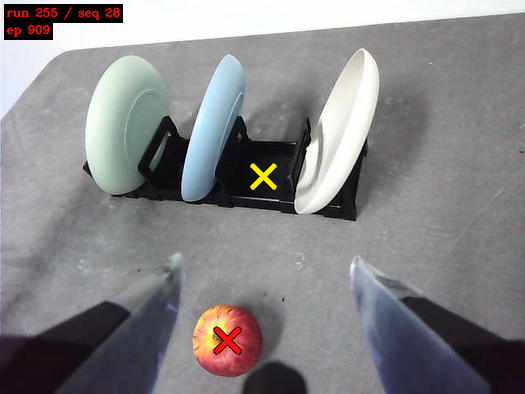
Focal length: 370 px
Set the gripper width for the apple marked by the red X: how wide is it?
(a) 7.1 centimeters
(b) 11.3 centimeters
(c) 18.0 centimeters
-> (a)
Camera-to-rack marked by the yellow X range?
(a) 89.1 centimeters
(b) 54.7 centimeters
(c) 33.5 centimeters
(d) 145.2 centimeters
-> (b)
